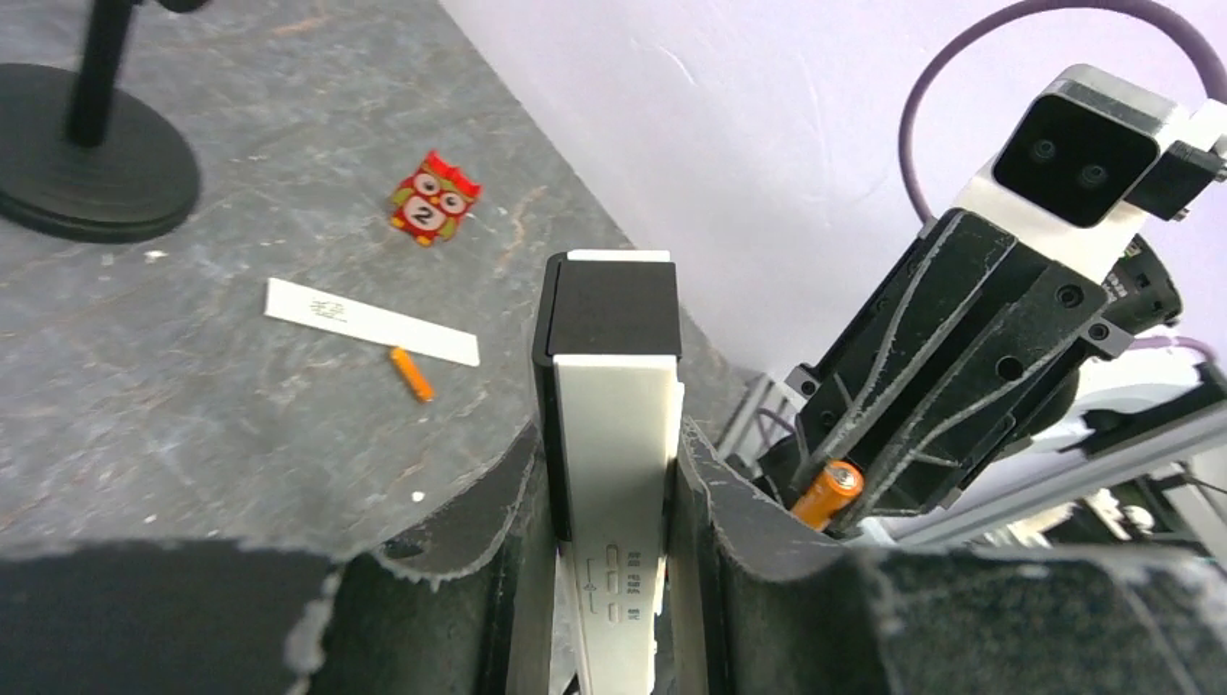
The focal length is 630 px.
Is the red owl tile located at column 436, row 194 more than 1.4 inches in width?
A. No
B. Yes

B

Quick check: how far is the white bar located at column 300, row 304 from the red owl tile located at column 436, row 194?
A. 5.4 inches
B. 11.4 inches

A

